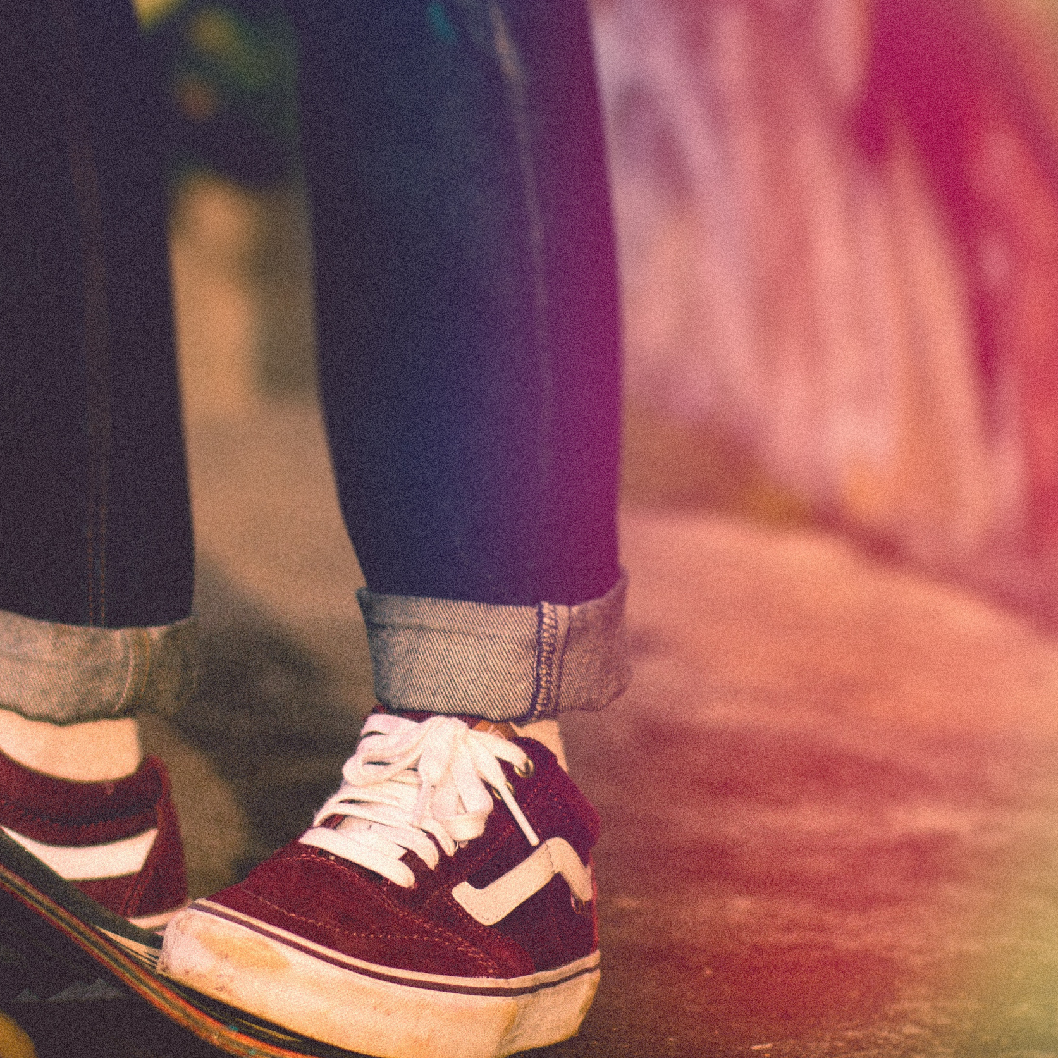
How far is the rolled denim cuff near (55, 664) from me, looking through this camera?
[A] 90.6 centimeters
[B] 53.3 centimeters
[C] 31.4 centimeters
A
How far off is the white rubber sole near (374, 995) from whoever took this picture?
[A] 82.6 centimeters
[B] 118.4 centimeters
A
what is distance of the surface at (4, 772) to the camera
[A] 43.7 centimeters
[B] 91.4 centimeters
B
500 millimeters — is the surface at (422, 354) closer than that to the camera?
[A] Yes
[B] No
B
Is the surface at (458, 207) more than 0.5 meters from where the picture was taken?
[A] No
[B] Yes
B
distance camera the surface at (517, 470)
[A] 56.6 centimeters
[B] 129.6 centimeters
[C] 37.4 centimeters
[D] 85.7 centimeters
D
